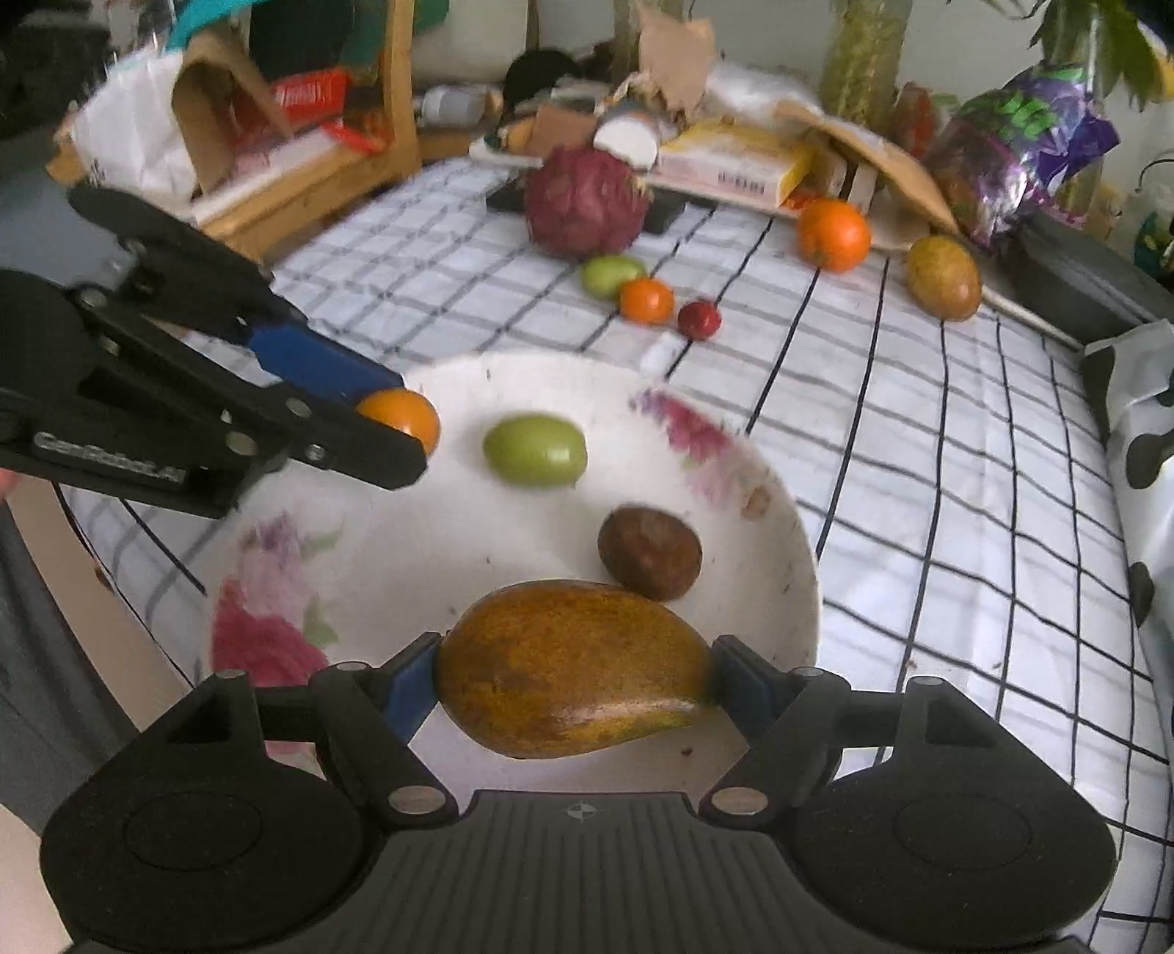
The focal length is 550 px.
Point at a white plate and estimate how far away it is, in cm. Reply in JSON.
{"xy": [328, 558], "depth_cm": 19.6}
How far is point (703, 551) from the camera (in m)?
0.191
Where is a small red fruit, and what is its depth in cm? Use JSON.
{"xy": [698, 319], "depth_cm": 26.8}
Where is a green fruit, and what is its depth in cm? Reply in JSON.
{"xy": [527, 448], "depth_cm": 19.6}
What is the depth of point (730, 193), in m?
0.381
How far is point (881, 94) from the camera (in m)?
0.344
